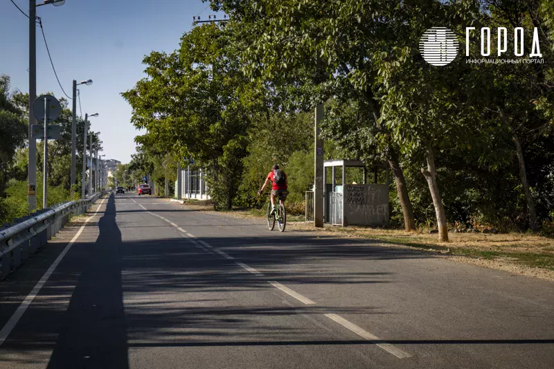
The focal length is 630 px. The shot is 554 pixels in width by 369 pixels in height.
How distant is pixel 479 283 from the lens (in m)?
9.27

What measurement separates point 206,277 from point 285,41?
8.27 metres

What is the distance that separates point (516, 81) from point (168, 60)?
25498 mm

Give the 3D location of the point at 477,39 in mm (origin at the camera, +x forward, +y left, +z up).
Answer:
(15539, -4931, 3560)

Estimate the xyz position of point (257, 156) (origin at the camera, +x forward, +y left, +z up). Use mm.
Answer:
(32938, 1029, 1480)

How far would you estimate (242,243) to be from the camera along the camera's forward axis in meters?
15.1

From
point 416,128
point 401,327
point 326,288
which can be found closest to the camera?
point 401,327

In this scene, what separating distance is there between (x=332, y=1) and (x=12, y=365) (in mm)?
12094

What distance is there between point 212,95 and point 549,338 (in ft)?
108

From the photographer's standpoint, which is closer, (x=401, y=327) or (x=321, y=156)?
(x=401, y=327)

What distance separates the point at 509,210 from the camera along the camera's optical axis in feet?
65.6

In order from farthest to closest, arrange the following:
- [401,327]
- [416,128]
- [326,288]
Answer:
[416,128], [326,288], [401,327]

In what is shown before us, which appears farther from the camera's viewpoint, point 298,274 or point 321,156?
point 321,156

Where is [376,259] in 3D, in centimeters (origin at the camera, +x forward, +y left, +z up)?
(1212, -191, -143)

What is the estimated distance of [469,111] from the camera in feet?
48.9

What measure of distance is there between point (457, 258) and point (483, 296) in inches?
172

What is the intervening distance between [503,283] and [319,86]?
37.7 ft

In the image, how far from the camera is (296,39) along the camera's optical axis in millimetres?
15977

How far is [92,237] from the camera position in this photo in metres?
17.5

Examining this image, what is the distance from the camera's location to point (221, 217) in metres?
29.1

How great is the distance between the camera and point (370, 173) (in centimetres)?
2402

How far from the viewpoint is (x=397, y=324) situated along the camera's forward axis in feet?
21.3

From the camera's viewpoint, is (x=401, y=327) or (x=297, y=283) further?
(x=297, y=283)
